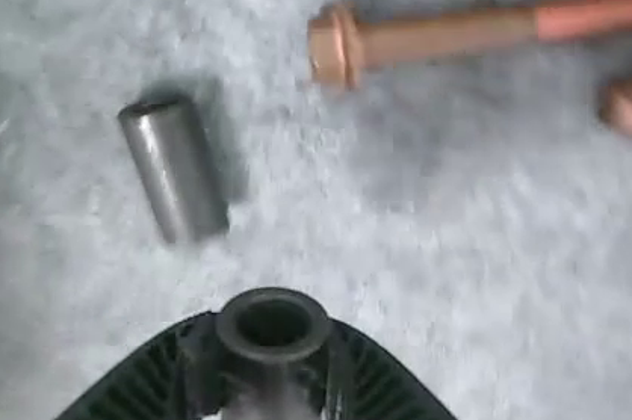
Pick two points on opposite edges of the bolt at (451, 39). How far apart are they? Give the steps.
True size: about 7.2 cm
Opposite edges: (309, 47), (620, 30)
Size in pixels = sqrt((620 - 309)^2 + (47 - 30)^2) = 311 px
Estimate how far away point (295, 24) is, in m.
0.155
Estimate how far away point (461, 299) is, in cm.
19.3
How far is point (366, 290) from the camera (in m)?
0.191
